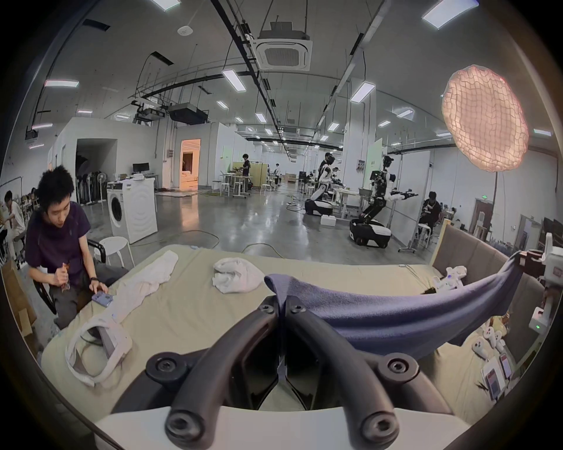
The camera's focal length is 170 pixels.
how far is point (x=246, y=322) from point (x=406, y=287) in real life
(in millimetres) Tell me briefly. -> Somewhere around 1026 millimeters.
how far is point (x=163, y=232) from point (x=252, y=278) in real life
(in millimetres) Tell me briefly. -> Somewhere around 2247 millimeters.
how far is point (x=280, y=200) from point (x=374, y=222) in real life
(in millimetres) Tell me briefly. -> Somewhere around 3438 millimeters.
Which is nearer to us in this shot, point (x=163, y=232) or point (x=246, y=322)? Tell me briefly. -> Should be point (x=246, y=322).
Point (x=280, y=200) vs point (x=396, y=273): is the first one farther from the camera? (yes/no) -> Yes
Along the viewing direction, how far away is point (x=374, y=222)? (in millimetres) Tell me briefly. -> Around 2692 millimeters.
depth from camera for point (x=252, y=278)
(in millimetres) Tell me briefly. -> Approximately 733 millimeters.
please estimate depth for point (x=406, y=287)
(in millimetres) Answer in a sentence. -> It's 729 millimeters away.
